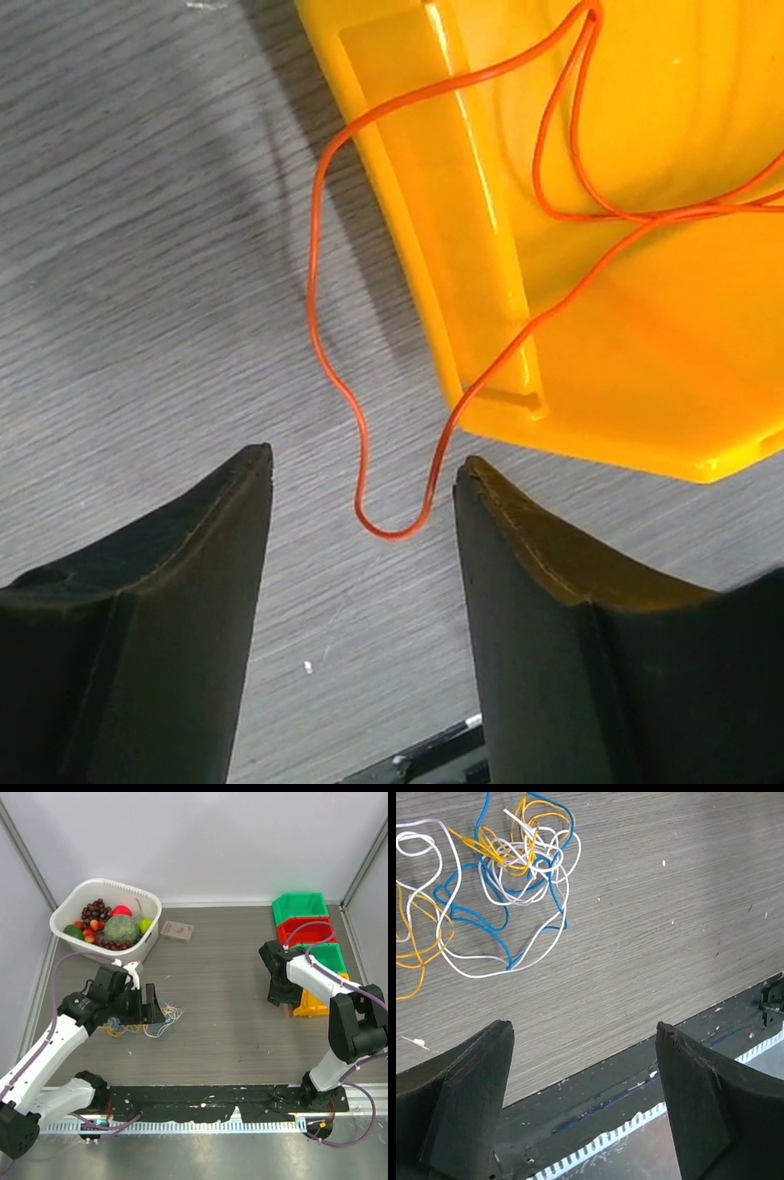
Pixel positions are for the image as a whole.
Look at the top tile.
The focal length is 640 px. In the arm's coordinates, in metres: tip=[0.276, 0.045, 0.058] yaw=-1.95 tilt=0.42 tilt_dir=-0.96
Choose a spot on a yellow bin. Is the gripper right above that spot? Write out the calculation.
Yellow bin: at (664, 294)
Going straight down, the gripper lands at: (325, 373)
Gap right in the image ≈ 0.091 m
Gap up in the image ≈ 0.026 m
Image right, in the arm's axes = (cos(yaw), sin(yaw)) = (cos(-1.95), sin(-1.95)) = (-0.370, -0.929)
Image up, in the arm's axes = (-sin(yaw), cos(yaw)) = (0.929, -0.370)
Move = gap right × image right + gap up × image up = 0.091 × (-0.370, -0.929) + 0.026 × (0.929, -0.370) = (-0.010, -0.094) m
New position = tip + move = (0.276, 0.045) + (-0.010, -0.094) = (0.266, -0.049) m
Distance to move = √((-0.010)² + (-0.094)²) = 0.095 m
Lined up (within 0.02 m)? 0.095 ≥ 0.02, so no
